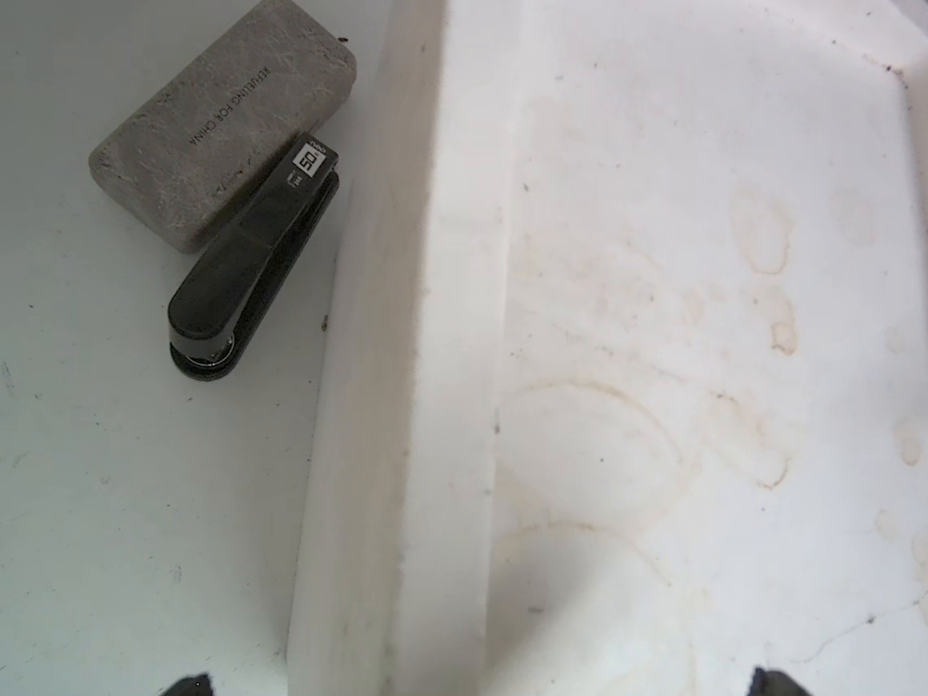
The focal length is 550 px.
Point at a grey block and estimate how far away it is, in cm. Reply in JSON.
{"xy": [188, 154], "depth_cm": 30.9}
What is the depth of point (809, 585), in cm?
14.3
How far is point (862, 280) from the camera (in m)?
0.17
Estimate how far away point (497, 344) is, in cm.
8.4
